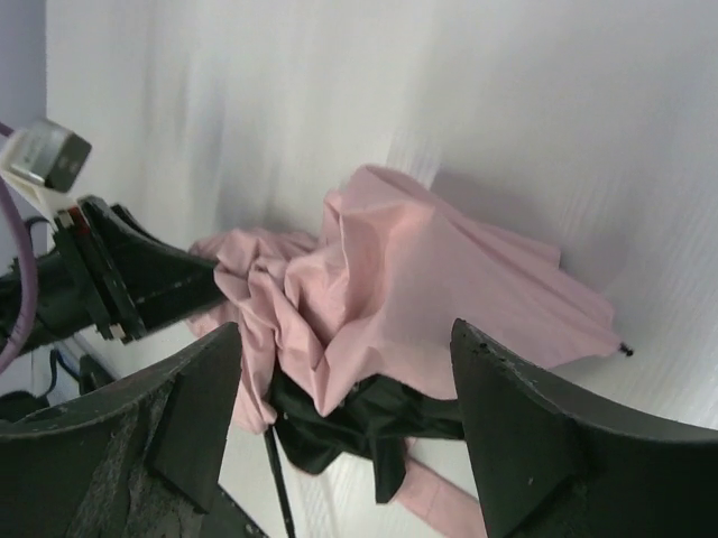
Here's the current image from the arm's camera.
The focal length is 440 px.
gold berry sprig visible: no
pixel of the canopy: (x=425, y=280)
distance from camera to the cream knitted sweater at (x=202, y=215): not found
dist pixel (x=664, y=401) to pixel (x=487, y=483): 5.5 inches
